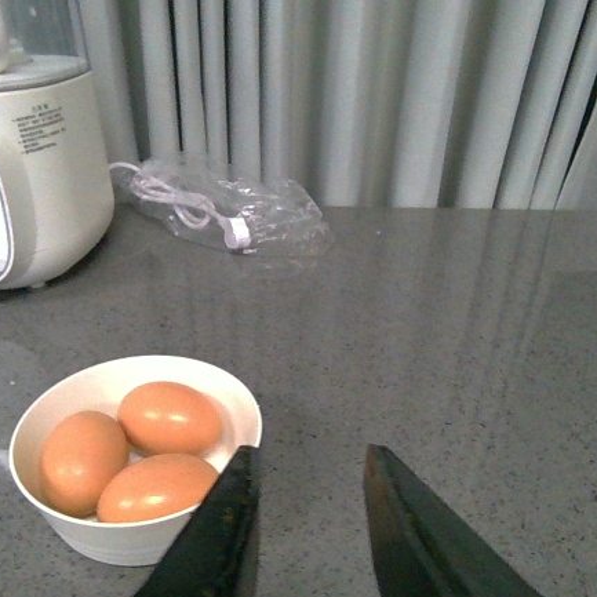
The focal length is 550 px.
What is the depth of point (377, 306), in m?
0.46
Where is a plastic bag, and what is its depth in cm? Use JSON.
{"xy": [210, 206], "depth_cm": 56.9}
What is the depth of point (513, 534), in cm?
26.8
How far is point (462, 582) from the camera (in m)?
0.07
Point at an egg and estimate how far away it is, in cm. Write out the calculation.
Location: (159, 486)
Edge pixels: (99, 502), (216, 470)
Apparent span = √((216 − 99)² + (502 − 470)²) = 121 px
Actual span ≈ 5.3 cm
Depth = focal length × actual span ÷ apparent span = 550 × 5.3 ÷ 121 = 24.1 cm
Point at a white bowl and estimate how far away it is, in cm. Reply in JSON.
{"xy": [137, 543], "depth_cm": 22.9}
